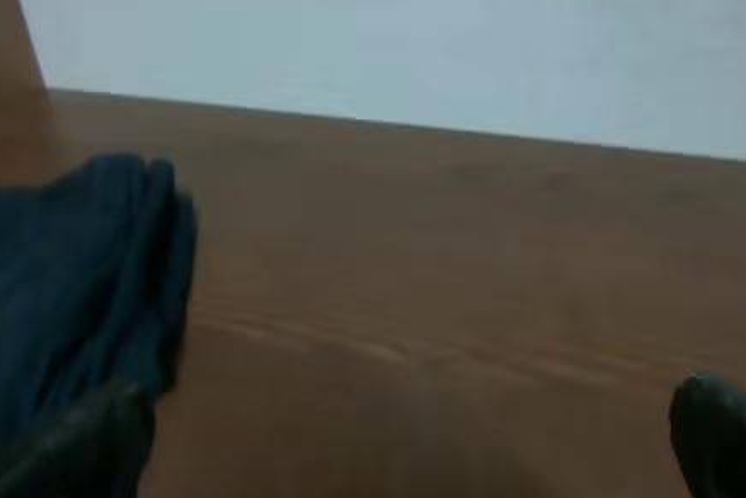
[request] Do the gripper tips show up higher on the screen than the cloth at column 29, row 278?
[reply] Nope.
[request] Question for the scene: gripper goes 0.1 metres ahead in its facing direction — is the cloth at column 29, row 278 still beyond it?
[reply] yep
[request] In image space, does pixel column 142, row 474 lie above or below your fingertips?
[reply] Below.
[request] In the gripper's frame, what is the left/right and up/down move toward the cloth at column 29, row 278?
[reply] 0.218 metres to the left and 0.100 metres down.
